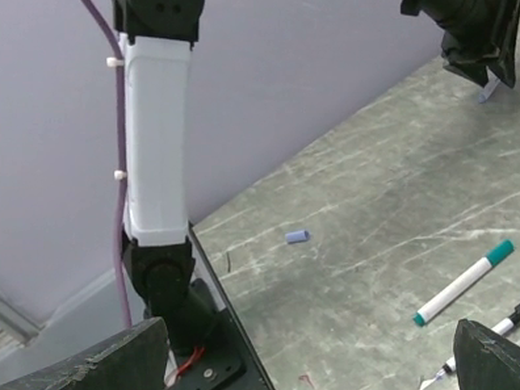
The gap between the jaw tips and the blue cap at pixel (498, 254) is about 39.3 cm.
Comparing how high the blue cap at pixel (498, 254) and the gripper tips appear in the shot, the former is higher.
